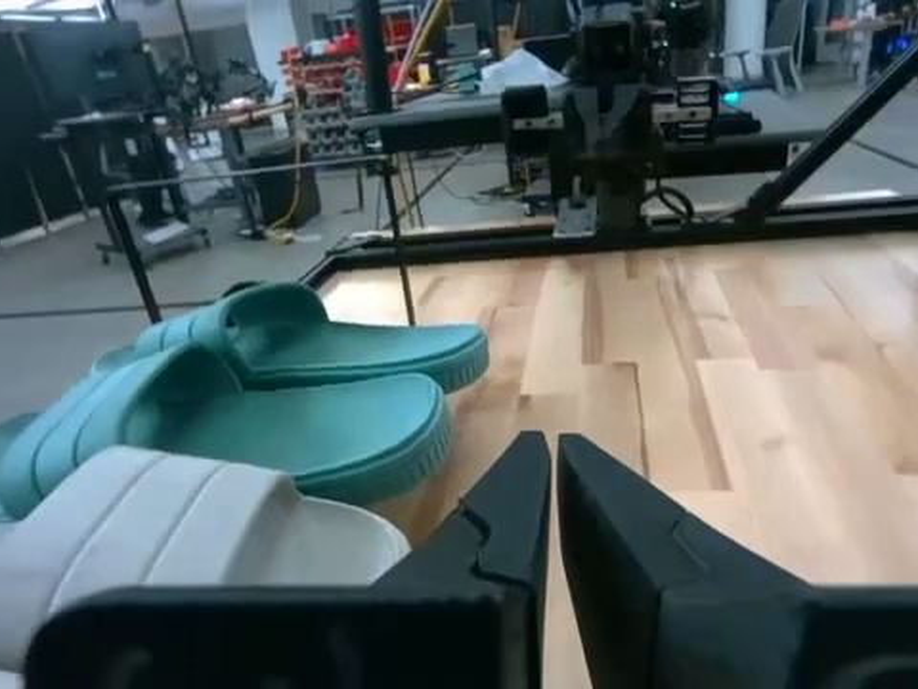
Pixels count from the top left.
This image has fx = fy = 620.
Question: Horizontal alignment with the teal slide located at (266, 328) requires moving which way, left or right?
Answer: left

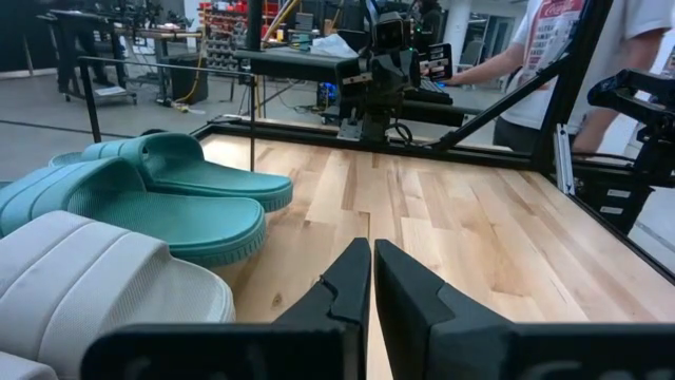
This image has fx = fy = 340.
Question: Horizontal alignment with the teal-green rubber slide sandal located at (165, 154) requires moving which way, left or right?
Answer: left

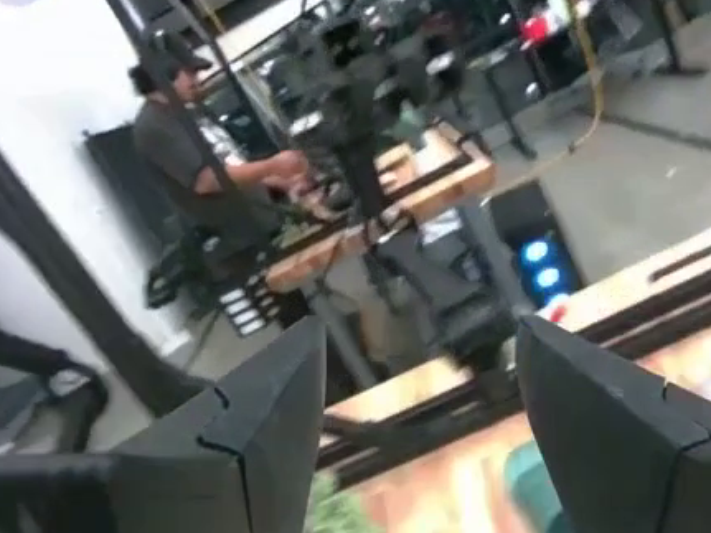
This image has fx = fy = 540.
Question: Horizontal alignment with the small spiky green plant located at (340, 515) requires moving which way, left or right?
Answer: left

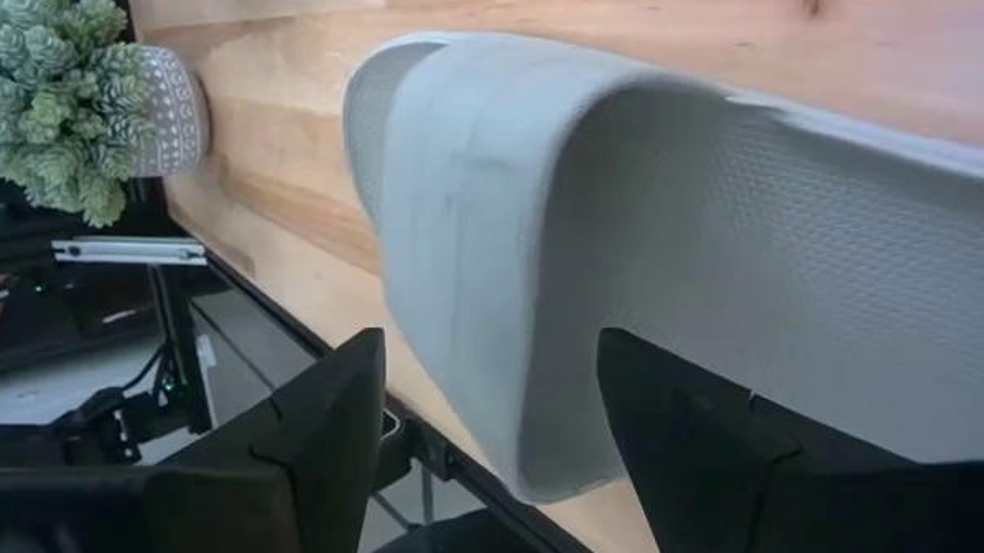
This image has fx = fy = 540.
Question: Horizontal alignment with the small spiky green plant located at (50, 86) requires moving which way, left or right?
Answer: left

